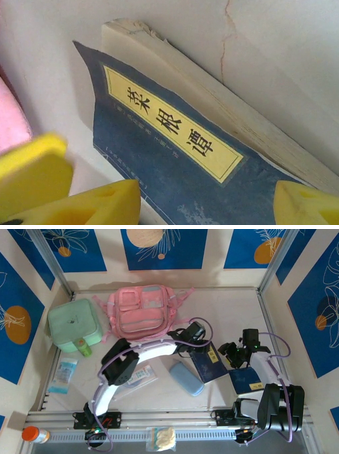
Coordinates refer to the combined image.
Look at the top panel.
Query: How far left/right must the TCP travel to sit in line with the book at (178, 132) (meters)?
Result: left 0.015 meters
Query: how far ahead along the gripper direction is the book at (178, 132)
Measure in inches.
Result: 2.0 inches
